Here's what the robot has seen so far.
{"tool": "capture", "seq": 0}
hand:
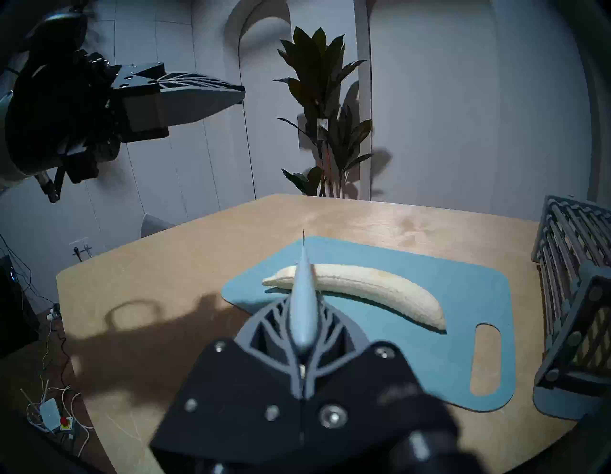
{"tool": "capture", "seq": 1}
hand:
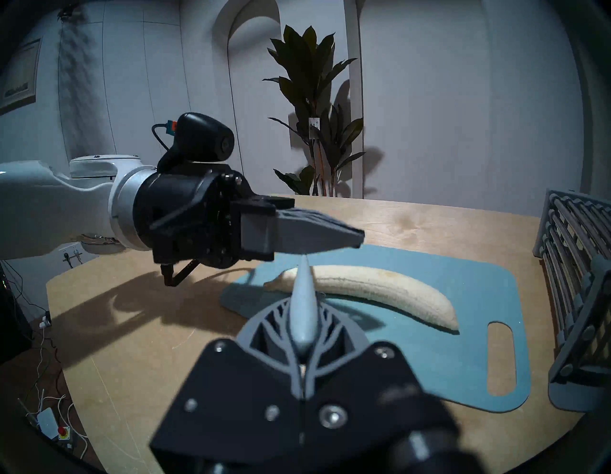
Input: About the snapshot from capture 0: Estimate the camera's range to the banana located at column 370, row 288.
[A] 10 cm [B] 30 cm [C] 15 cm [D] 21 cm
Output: [D] 21 cm
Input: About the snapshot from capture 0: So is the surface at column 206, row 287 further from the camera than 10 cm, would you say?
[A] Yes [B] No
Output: [A] Yes
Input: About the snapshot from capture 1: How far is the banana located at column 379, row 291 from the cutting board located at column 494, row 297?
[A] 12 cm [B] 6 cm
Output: [A] 12 cm
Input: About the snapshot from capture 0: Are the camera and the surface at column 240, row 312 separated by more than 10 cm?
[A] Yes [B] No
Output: [A] Yes
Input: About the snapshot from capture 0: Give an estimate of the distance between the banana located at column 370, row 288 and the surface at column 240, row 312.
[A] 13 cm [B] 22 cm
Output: [A] 13 cm
